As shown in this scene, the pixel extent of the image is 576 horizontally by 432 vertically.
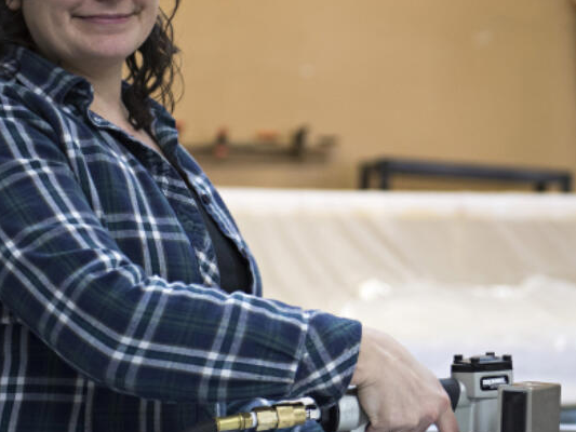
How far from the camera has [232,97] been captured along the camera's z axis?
15.4 feet

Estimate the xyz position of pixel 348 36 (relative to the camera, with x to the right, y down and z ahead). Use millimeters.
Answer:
(231, -685, 4729)

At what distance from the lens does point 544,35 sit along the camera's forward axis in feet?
15.8

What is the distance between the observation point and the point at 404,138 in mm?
4758

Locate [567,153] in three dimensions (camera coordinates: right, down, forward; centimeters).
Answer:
(110, -24, 481)

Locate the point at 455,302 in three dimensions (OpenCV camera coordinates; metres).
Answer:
(0.42, 0.22, 3.08)

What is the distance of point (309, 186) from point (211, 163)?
0.38m

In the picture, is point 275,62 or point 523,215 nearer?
point 523,215

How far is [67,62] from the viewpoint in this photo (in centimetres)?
121

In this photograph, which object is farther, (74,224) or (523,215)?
(523,215)

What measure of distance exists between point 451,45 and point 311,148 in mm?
691

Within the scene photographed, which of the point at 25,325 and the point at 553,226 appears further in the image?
the point at 553,226

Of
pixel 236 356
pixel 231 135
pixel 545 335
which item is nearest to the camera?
pixel 236 356

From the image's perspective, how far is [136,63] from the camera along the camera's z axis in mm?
1418

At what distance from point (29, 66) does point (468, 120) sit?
12.3 feet

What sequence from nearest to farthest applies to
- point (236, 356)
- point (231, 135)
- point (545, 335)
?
point (236, 356) → point (545, 335) → point (231, 135)

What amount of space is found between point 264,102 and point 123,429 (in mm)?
3646

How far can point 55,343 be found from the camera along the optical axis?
1002 mm

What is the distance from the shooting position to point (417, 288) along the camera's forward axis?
320 centimetres

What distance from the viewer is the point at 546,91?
4.81 m

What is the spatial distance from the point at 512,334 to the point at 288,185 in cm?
190

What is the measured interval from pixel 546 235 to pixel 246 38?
173cm

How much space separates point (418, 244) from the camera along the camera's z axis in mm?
3265
